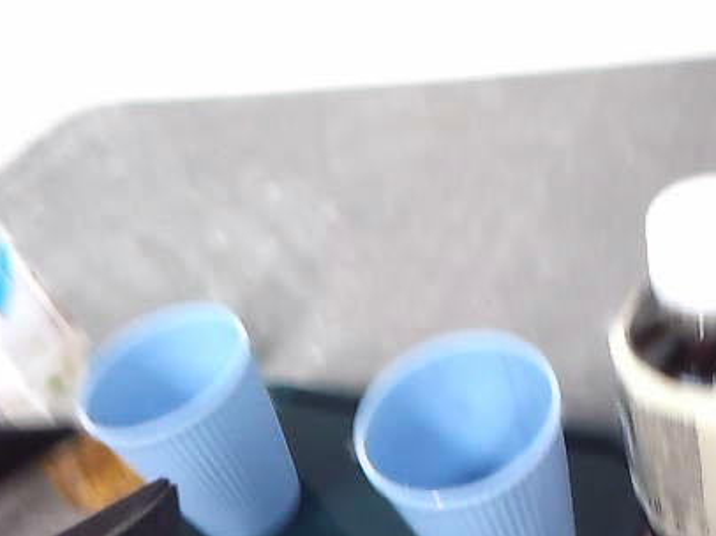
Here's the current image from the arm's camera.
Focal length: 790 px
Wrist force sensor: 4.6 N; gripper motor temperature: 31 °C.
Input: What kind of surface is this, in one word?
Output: Table
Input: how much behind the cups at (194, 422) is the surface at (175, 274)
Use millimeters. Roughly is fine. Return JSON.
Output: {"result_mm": 308}
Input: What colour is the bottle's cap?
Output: The bottle's cap is white.
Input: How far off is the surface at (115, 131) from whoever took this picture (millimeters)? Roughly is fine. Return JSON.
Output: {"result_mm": 940}
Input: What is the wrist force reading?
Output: The wrist force reading is 4.6 N.
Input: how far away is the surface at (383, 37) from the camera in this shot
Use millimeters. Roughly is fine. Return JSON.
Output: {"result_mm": 794}
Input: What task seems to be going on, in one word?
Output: Grasping
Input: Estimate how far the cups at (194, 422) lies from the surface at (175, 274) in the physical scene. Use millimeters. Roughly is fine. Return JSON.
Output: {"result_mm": 323}
